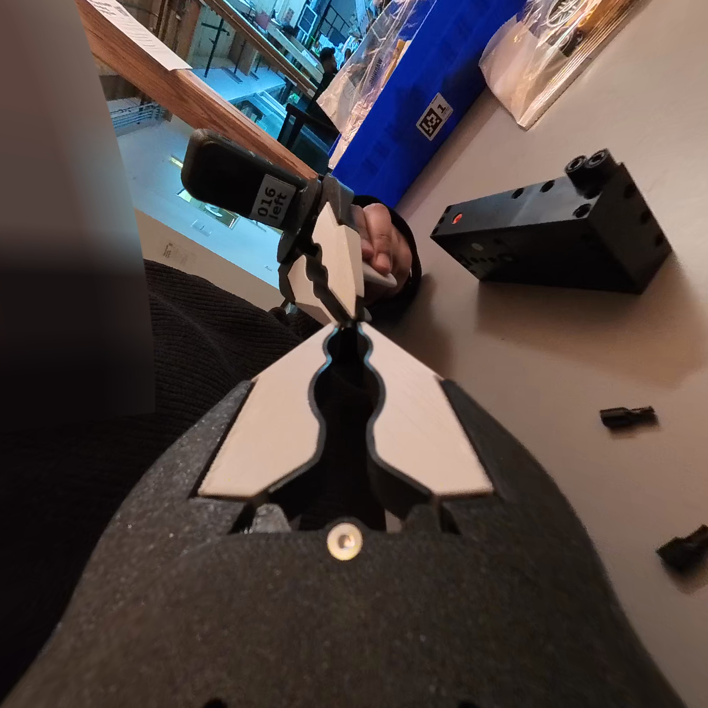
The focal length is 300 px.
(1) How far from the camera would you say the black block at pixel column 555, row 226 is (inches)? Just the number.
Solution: 4.9
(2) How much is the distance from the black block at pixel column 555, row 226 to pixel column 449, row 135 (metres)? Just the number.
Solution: 0.364
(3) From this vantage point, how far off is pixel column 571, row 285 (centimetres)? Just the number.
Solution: 16.2
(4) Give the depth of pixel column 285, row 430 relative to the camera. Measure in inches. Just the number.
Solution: 3.1
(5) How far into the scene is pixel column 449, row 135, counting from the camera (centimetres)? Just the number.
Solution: 39.7
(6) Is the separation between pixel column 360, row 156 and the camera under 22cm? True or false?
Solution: False.
